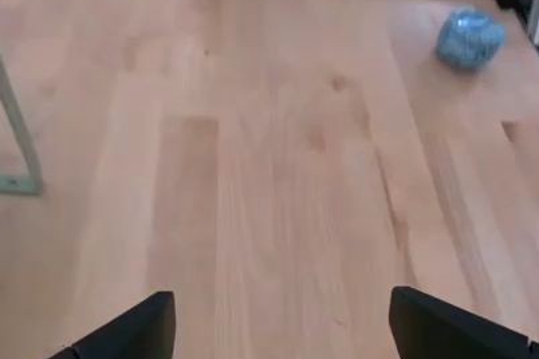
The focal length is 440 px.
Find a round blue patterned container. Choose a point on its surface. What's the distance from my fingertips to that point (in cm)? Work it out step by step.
Where the fingertips would meet: at (279, 303), depth ≈ 11.0 cm
Round blue patterned container: at (472, 36), depth ≈ 44.1 cm
Ahead = object depth - fingertip depth = 44.1 - 11.0 = 33.1 cm
Right of the fingertips ≈ 22.9 cm
Down from the fingertips ≈ -21.5 cm
Total distance = sqrt(ahead^2 + right^2 + down^2) = sqrt(33.1^2 + 22.9^2 + (-21.5)^2) = 45.6 cm
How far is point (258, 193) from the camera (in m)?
0.34
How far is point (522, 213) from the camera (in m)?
0.37
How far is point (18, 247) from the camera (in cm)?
29.2
